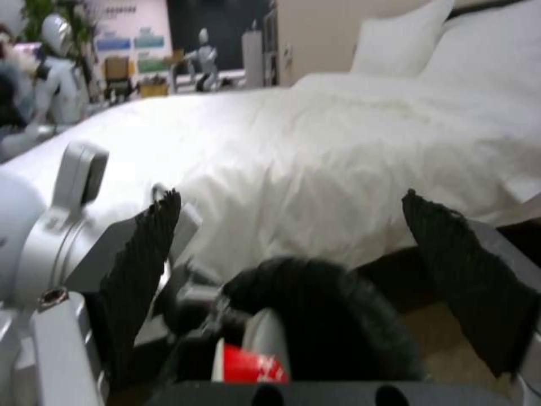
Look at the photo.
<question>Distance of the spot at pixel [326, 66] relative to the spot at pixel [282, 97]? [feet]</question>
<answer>About 5.9 feet</answer>
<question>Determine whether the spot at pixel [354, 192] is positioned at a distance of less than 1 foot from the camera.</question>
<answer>No</answer>
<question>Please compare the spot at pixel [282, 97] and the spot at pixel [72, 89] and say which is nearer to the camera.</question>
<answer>The spot at pixel [282, 97]</answer>
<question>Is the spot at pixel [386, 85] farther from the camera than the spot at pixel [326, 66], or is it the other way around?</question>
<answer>The spot at pixel [326, 66]</answer>
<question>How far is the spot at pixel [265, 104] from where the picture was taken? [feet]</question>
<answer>About 4.0 feet</answer>
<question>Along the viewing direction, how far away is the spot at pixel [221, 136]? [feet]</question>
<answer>About 2.7 feet</answer>
